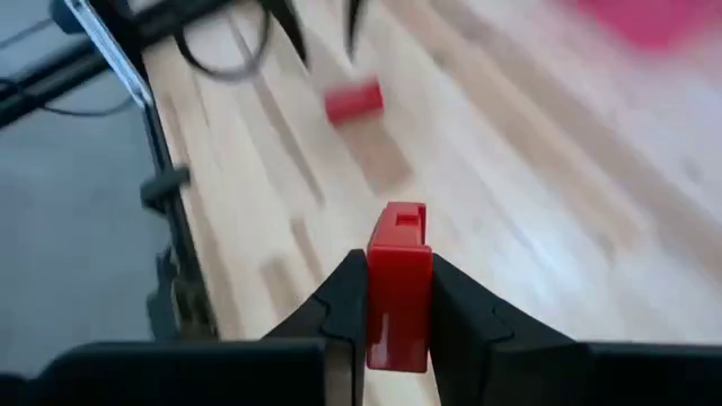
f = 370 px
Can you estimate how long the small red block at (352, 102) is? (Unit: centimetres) about 6.0 cm
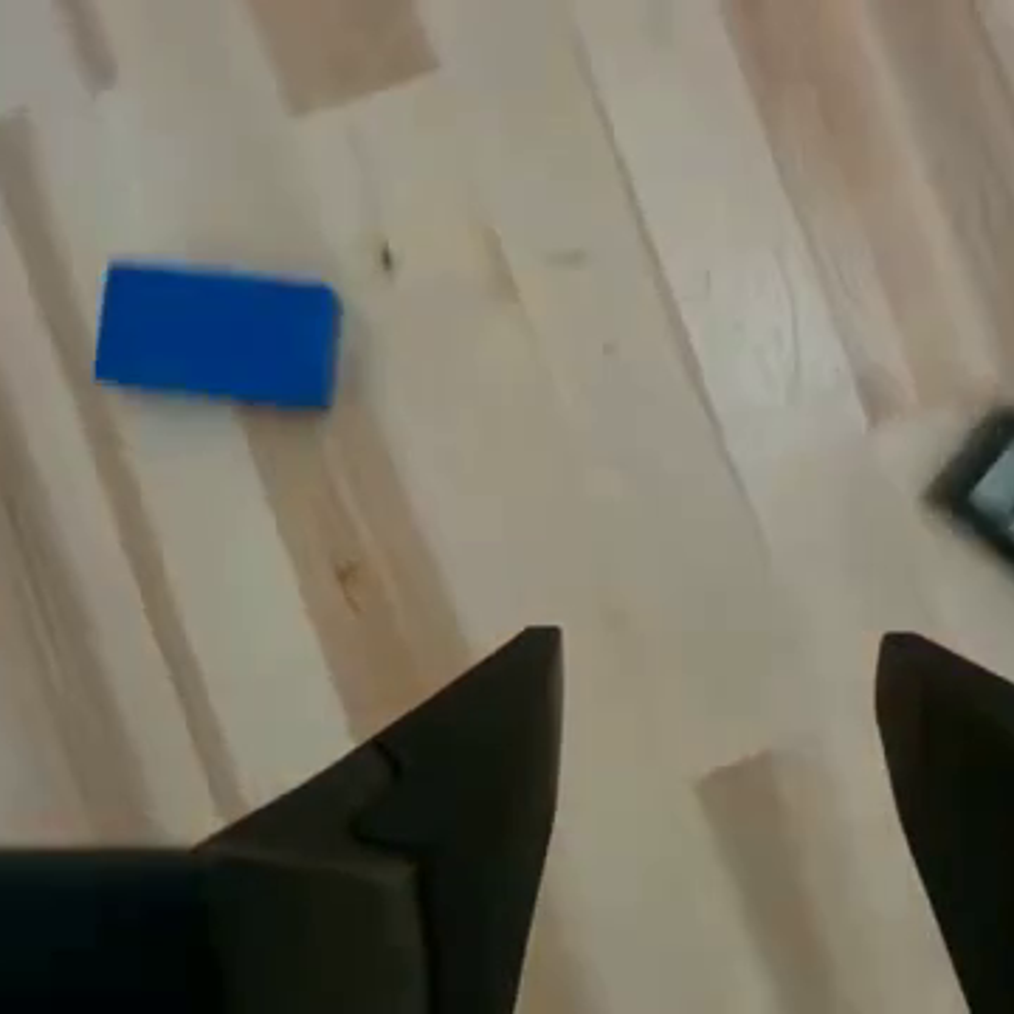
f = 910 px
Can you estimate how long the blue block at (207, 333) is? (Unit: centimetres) about 6.4 cm
